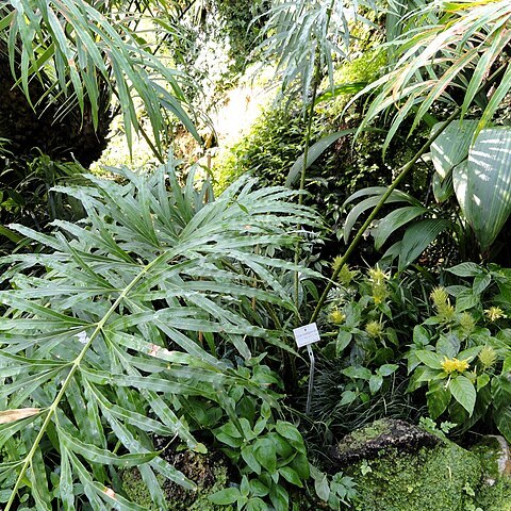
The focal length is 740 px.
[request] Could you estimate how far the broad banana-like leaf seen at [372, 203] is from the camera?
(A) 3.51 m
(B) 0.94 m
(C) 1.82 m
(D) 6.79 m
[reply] (A) 3.51 m
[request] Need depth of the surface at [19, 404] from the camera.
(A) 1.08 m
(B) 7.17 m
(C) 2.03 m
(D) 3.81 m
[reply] (C) 2.03 m
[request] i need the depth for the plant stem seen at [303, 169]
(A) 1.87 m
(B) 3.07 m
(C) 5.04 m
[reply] (B) 3.07 m
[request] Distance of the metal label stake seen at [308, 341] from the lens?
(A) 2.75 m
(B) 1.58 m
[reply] (A) 2.75 m
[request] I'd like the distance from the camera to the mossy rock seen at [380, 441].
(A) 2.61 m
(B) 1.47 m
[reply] (A) 2.61 m
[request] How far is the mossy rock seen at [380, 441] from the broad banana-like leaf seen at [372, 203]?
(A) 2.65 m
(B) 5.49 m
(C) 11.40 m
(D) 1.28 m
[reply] (D) 1.28 m
